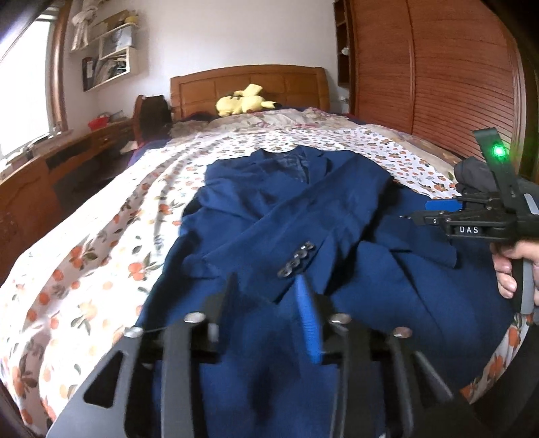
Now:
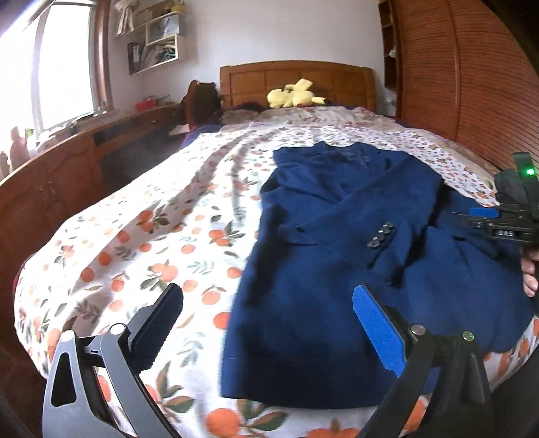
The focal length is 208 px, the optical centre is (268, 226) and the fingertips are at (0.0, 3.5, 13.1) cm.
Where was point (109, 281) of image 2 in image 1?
[48, 320]
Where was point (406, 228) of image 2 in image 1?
[331, 247]
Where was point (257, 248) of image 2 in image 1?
[155, 287]
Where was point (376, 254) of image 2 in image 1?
[287, 285]
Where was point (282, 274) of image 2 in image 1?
[178, 315]
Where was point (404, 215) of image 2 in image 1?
[332, 230]
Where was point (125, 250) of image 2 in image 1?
[60, 288]
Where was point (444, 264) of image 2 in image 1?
[380, 289]
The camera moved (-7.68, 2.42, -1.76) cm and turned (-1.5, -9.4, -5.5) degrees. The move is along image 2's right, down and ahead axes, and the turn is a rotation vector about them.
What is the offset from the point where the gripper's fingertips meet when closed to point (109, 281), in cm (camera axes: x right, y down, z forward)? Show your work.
In image 1: (48, 320)
Lens distortion: too large to triangulate
Depth ~ 19.6 cm
Right of the camera ~ -19.8 cm
Down from the camera ~ 6.8 cm
Offset = (right, down, depth) - fingertips = (-19.8, 6.8, 19.6) - (0.0, 3.5, 13.1) = (-19.8, 3.3, 6.5) cm
Would closing now pinch that exact spot? no
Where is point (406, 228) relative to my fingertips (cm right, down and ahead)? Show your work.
In image 1: (331, 247)
Lens distortion: too large to triangulate
Depth ~ 22.5 cm
Right of the camera ~ 17.8 cm
Down from the camera ~ 0.2 cm
Offset = (right, down, depth) - fingertips = (17.8, 0.2, 22.5) - (0.0, 3.5, 13.1) = (17.8, -3.3, 9.4) cm
Would closing now pinch that exact spot? no
